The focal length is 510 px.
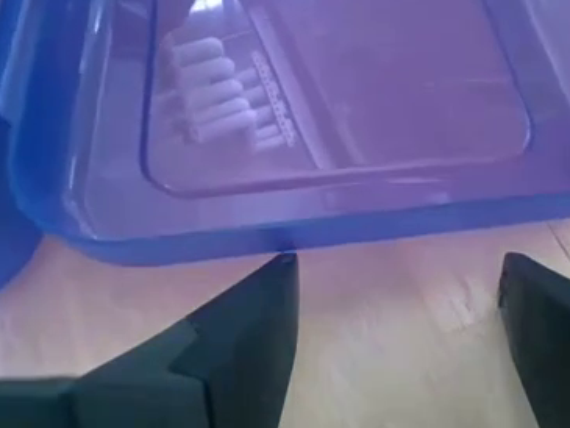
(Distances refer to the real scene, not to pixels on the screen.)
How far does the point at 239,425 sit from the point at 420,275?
2.38 inches

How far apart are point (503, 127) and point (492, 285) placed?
4.2 cm

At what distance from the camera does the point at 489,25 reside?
136mm

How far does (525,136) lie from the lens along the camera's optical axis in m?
0.12

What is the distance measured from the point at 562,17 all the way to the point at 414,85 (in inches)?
1.96

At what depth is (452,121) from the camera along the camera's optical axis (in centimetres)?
12.6

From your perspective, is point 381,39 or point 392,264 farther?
point 381,39

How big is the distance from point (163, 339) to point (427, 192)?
7.4 cm

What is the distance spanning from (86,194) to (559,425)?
0.375 ft

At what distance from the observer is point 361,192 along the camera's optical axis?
123 mm

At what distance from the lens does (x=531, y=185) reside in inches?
4.53

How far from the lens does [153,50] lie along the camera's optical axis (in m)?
0.15

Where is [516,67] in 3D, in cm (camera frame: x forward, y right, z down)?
(12.9, 6.3, -4.0)

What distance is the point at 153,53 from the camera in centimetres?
14.8

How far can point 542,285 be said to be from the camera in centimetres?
8.3

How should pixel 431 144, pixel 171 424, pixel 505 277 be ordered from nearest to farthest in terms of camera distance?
1. pixel 171 424
2. pixel 505 277
3. pixel 431 144

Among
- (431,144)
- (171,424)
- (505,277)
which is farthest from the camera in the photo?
(431,144)

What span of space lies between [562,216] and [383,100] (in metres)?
0.05

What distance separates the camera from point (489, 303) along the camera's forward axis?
108mm

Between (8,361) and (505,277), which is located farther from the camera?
(8,361)

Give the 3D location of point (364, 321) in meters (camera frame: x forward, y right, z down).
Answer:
(0.114, 0.018, 0.024)

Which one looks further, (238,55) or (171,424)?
(238,55)

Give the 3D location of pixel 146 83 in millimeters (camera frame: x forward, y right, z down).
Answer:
(144, -37, -36)
